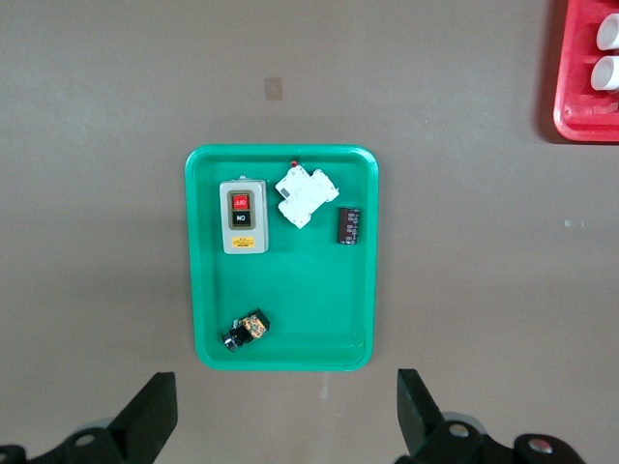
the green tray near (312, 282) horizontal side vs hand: Right.
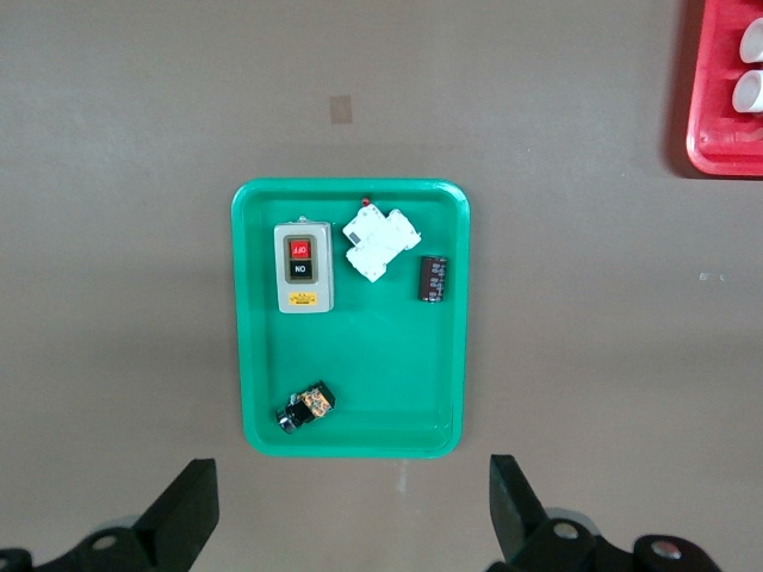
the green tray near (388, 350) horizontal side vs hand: Right.
